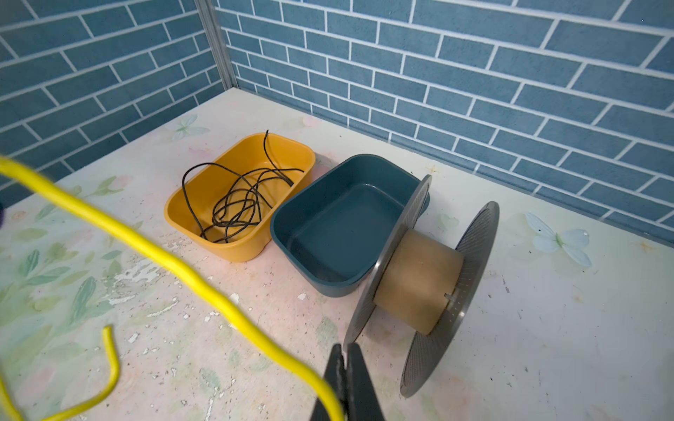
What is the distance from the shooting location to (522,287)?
0.365m

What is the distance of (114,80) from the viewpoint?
21.56 inches

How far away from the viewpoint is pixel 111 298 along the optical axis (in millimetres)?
344

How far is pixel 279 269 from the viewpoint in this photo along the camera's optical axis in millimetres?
378

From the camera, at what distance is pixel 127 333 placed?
0.316 m

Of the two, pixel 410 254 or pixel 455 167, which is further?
pixel 455 167

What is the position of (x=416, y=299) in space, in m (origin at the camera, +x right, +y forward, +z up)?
(0.068, 0.219, -0.068)

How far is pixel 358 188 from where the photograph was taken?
484 mm

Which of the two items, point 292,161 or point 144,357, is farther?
point 292,161

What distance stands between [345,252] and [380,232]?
0.245 ft

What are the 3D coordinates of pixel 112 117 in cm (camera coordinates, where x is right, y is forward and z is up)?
(-55.3, 56.8, 23.2)

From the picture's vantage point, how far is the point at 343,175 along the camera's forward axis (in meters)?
0.445

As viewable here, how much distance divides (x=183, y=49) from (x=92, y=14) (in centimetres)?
18.4

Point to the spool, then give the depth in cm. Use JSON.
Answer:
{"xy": [415, 280], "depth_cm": 21.9}

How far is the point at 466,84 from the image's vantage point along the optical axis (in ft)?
1.479

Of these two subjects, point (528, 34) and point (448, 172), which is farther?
point (448, 172)

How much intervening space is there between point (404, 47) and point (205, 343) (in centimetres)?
58.1

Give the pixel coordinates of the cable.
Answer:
(174, 266)

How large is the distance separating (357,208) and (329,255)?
110 millimetres
